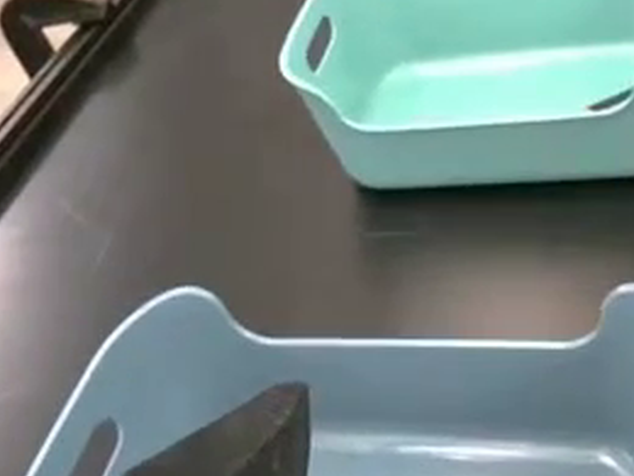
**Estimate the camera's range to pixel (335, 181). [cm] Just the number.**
47.2

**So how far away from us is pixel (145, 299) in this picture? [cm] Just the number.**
44.4

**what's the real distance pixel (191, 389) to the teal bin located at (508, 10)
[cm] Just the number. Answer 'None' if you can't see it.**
32.2

